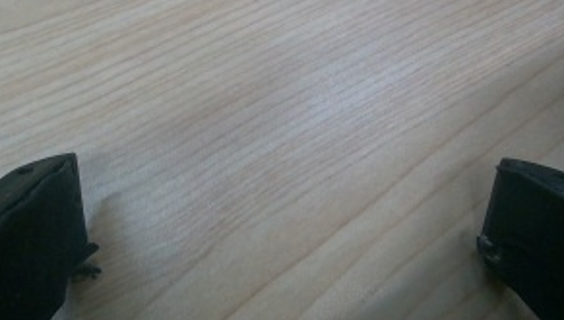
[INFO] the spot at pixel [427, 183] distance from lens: 10.5 centimeters
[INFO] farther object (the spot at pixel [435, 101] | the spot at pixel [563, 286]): The spot at pixel [435, 101]
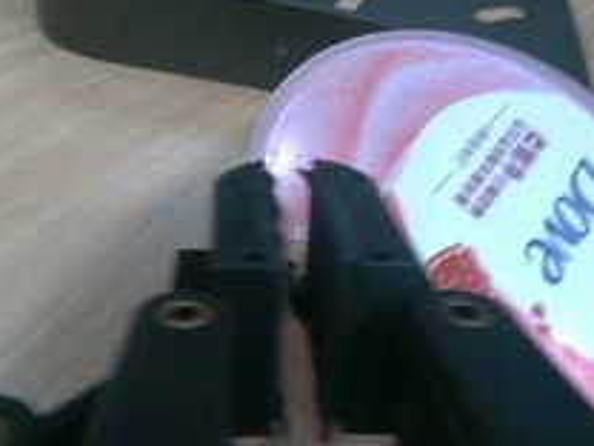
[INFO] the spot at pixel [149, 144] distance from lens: 20.1 centimeters
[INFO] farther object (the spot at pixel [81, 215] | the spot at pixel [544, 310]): The spot at pixel [81, 215]
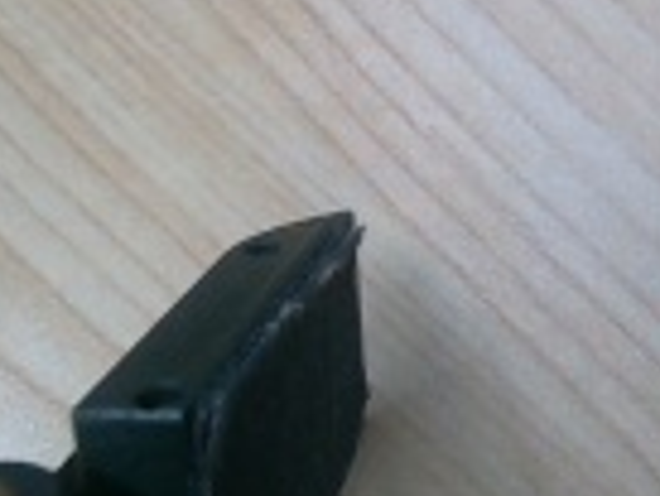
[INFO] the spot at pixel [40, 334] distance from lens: 12.2 centimeters
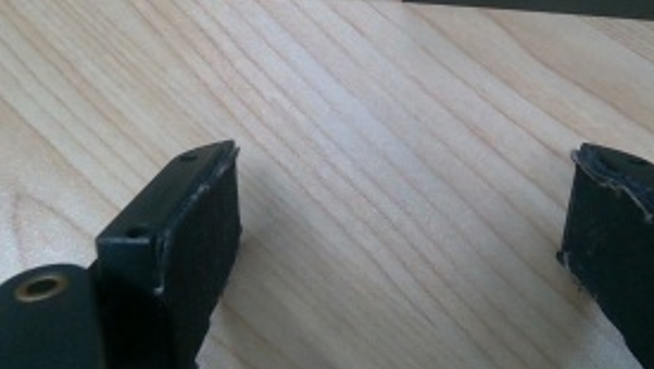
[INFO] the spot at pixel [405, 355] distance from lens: 9.7 centimeters
